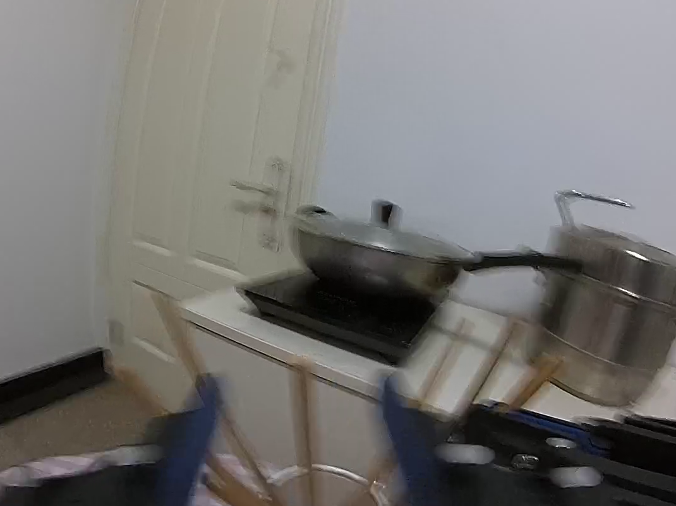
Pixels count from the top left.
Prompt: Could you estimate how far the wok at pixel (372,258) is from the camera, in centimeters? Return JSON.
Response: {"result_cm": 55.0}

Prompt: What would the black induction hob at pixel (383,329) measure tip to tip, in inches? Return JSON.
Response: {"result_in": 10.3}

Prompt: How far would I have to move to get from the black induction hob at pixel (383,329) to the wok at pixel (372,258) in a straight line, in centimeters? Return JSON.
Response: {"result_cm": 10.1}

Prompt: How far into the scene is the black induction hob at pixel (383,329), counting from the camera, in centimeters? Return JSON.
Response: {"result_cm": 52.7}

